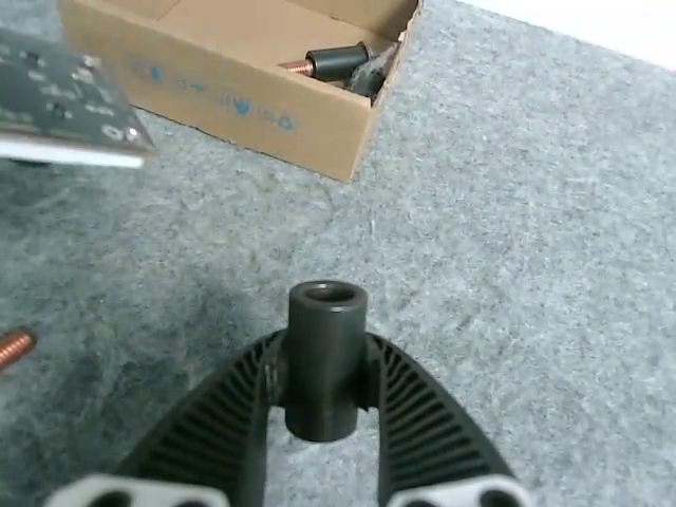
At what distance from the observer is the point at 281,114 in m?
0.225

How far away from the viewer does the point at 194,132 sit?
0.249 metres

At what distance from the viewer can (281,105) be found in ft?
0.723

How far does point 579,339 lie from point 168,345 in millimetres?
178

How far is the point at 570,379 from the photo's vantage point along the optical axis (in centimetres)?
20.6

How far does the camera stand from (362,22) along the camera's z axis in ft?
1.084

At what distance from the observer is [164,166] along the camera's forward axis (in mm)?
232

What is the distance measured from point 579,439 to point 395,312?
8.9 centimetres

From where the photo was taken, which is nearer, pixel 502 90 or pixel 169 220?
pixel 169 220

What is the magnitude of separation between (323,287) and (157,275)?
0.103 meters

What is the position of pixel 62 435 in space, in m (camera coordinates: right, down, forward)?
(-0.096, 0.060, 0.159)

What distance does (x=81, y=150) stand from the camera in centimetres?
8.8

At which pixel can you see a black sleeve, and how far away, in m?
(325, 318), 0.112 m

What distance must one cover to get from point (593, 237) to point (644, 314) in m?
0.048

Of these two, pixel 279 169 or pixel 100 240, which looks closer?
pixel 100 240

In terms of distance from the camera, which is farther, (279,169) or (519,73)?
(519,73)

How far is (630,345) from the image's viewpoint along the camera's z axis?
0.223m

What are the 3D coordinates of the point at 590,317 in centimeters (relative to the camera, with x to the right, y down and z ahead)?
(11.4, 3.0, 22.8)
